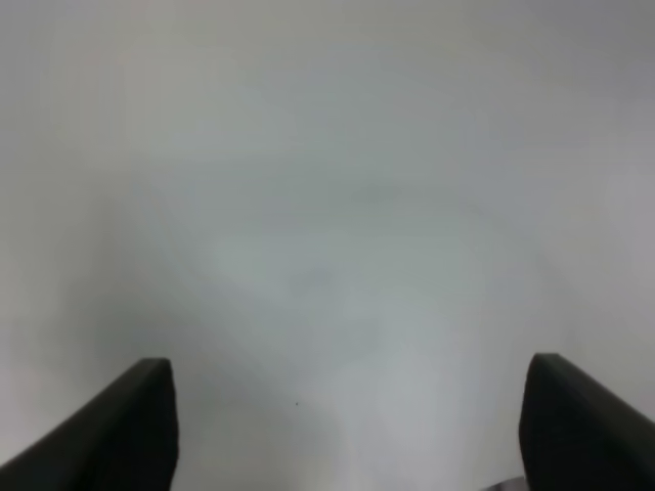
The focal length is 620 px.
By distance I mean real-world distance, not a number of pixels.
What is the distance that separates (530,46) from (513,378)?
6.22 inches

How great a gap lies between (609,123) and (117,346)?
0.248m

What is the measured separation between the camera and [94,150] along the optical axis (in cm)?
27.0

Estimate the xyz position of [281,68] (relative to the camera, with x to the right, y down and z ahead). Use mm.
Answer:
(-21, -74, 255)

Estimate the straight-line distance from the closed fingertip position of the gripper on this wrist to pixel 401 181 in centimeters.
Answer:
16.3

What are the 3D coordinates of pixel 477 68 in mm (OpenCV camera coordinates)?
(59, -74, 254)

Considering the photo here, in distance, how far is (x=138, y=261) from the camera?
0.290m

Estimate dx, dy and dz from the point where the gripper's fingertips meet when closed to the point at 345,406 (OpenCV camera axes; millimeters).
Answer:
(3, 51, 195)

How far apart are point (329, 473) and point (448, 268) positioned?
13.2 centimetres

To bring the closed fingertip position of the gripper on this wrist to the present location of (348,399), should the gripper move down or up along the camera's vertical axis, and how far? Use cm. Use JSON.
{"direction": "down", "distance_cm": 4.7}

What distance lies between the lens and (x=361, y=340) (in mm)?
304

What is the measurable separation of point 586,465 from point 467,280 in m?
0.197

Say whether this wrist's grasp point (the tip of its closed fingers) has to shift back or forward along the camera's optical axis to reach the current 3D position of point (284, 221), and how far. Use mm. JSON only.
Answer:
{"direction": "forward", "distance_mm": 158}

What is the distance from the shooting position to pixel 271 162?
0.270 metres

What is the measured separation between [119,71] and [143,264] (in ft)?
0.286

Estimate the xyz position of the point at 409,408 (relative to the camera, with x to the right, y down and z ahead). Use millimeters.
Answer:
(39, 82, 319)

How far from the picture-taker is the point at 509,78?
0.839ft

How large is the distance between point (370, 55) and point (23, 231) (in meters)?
0.175

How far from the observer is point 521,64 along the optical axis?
25.4cm

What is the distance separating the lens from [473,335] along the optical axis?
302mm

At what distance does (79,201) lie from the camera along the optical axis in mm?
279

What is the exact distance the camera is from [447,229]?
28.2 centimetres
